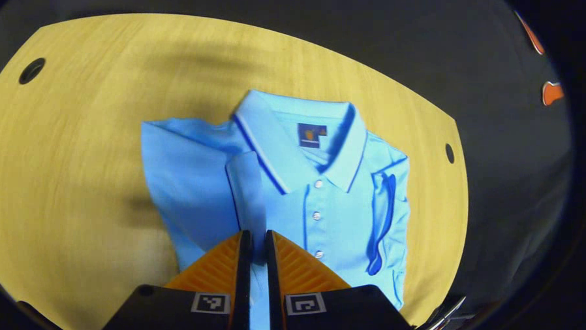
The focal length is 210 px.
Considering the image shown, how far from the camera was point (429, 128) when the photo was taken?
416 millimetres

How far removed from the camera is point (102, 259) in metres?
0.11

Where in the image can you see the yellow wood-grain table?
(56, 189)

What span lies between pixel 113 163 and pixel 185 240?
11.0cm

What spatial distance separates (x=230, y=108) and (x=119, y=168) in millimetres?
139

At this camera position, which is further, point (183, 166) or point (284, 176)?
point (284, 176)

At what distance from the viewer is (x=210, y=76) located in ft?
0.70

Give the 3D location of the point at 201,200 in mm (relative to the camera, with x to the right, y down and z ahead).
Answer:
(-77, 35, 164)

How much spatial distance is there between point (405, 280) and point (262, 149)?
345 mm

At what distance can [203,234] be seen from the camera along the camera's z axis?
0.520 feet

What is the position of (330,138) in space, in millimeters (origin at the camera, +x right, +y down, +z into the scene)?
(48, -37, 258)

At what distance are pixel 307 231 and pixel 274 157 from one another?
3.72 inches

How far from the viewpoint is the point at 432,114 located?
0.46 m

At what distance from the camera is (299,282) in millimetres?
86

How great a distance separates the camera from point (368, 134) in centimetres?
29.1

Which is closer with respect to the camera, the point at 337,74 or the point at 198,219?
the point at 198,219

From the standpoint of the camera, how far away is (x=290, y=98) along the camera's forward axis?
0.809 ft

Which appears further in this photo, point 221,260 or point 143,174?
point 143,174
